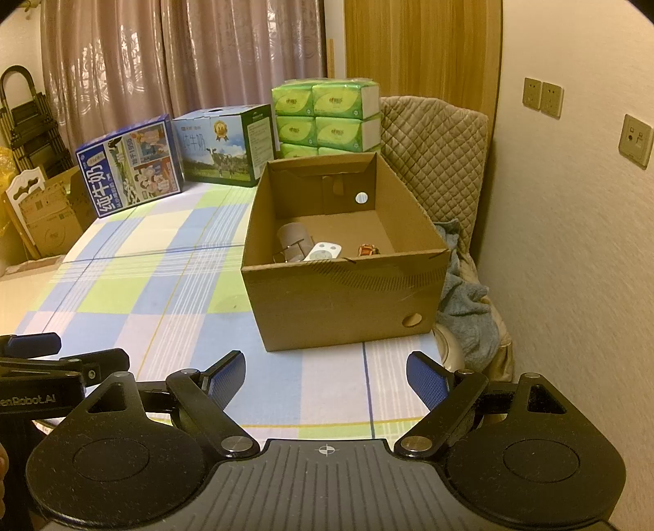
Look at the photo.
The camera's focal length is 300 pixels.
**Camera distance of the grey cloth located at (466,302)?**
76.8 cm

**Camera distance of the quilted chair located at (433,143)?**
79.7 cm

**Camera distance of point (323,425)?**
29.2 cm

**Camera distance of point (195,94)?**
132.6 cm

**Camera distance of point (262,379)?**
33.8 cm

**Camera distance of point (518,173)?**
74.5 cm

**Could you estimate how far point (182,98) is from the camera?**
130.0 cm

**Give the 3D distance separating the grey cloth located at (466,302) and the quilted chair located at (433,143).**
47.0 cm

